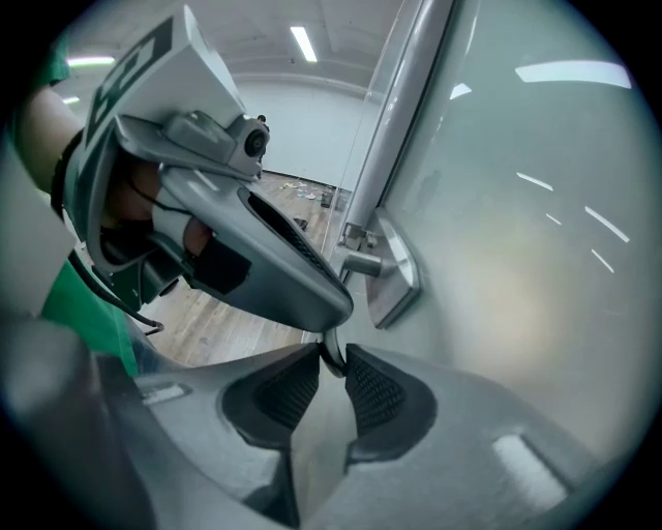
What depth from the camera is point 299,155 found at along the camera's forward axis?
326.9 cm

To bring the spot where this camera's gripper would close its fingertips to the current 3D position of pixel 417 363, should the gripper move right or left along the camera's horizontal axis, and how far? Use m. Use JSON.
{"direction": "right", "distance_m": 0.040}

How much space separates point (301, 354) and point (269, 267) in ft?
0.15

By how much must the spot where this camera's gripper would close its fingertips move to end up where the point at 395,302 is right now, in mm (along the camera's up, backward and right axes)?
(25, -5, 54)

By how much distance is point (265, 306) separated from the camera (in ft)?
0.29

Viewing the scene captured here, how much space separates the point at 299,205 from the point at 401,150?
276.3cm

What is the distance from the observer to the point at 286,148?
124.05 inches

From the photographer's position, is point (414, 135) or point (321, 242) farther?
point (321, 242)

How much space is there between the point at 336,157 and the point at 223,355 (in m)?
4.09

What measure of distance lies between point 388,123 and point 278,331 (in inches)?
45.89

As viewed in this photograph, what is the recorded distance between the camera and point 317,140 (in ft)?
10.01

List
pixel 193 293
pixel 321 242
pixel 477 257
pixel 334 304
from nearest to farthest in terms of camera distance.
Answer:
pixel 477 257
pixel 334 304
pixel 193 293
pixel 321 242

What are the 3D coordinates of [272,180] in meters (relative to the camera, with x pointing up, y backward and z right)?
(2.049, -3.399, -1.462)

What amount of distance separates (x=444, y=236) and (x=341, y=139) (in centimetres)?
412.2

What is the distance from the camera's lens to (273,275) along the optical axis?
0.08 m

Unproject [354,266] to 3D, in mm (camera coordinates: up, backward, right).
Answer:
(-1, -134, 18)

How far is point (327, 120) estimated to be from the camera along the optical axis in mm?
2774

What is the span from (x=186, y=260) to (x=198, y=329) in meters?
1.32

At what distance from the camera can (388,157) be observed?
0.625 ft

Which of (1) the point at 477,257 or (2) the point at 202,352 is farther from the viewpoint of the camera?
(2) the point at 202,352

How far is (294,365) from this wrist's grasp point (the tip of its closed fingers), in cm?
4.8

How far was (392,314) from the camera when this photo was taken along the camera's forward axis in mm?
116

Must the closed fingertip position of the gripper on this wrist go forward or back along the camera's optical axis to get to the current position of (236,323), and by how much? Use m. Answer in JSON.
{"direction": "forward", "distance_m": 0.888}

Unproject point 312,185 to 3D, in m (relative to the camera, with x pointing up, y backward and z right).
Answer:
(1.982, -3.657, -0.498)

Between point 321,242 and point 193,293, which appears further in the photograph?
point 321,242

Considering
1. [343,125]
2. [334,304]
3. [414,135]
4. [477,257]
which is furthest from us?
[343,125]

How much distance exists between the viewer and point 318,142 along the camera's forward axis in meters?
3.09
